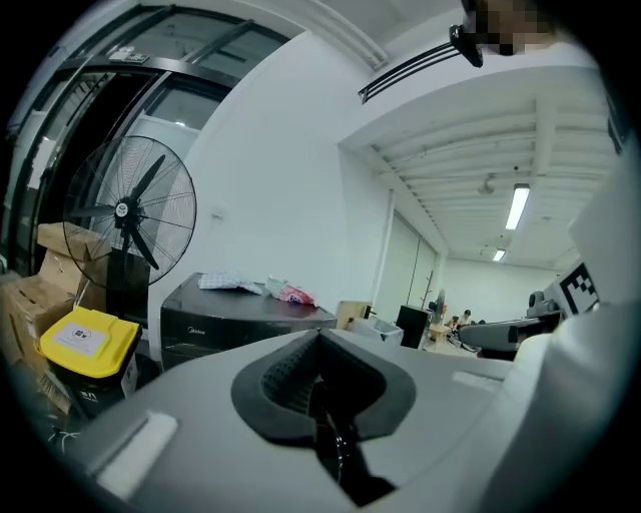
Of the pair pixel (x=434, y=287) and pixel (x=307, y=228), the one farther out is pixel (x=434, y=287).
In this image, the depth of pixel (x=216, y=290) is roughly 52 cm.
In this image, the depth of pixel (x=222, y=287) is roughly 54 cm.
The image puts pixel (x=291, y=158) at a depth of 117 cm.
